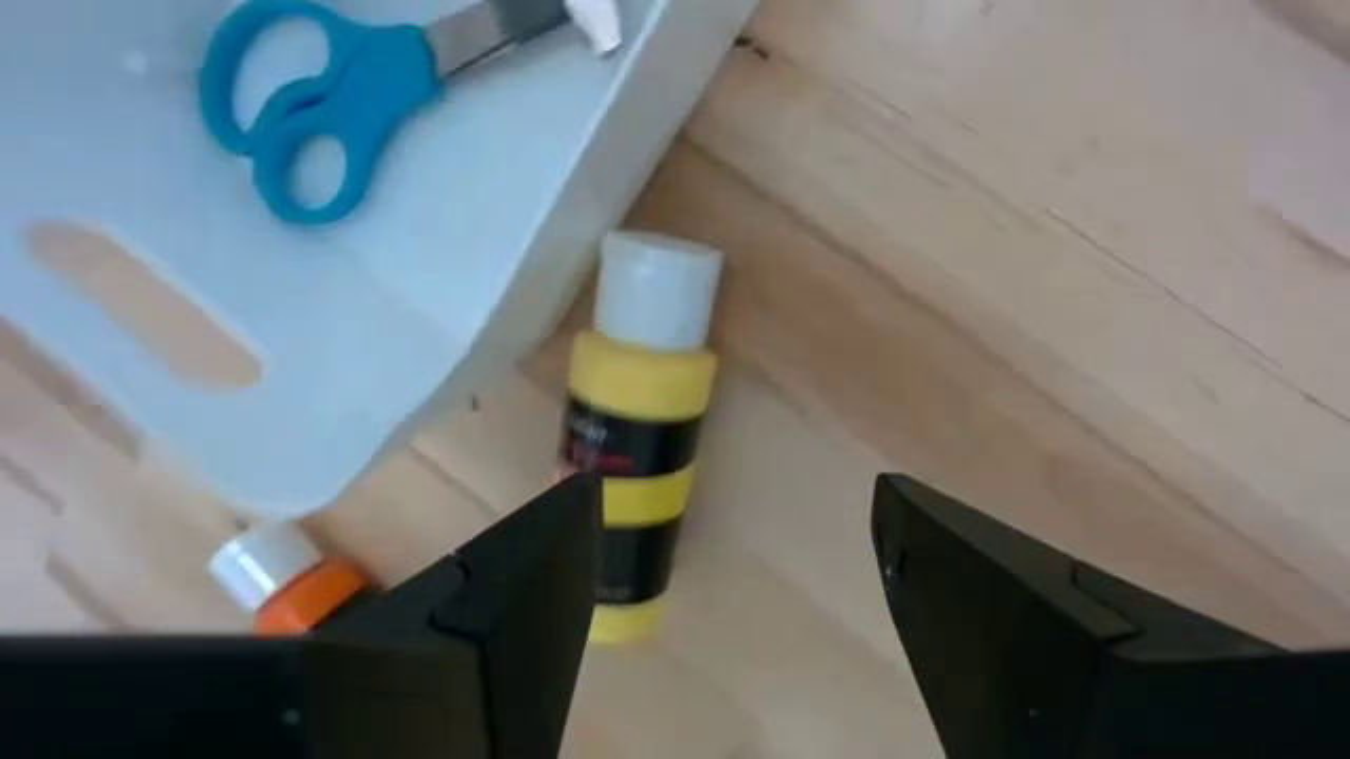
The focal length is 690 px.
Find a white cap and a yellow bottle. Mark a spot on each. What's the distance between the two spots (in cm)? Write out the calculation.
White cap: at (659, 270), depth: about 14.2 cm
Yellow bottle: at (644, 367), depth: about 14.7 cm
Difference across the image: about 2.0 cm
Depth difference = 14.7 - 14.2 = 0.5 cm
Straight-line distance = sqrt(difference across the image^2 + depth difference^2) = sqrt(2.0^2 + 0.5^2) = 2.1 cm
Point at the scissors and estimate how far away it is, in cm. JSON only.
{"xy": [349, 104], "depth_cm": 17.2}
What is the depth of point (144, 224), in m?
0.164
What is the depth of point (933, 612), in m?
0.085
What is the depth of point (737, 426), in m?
0.177
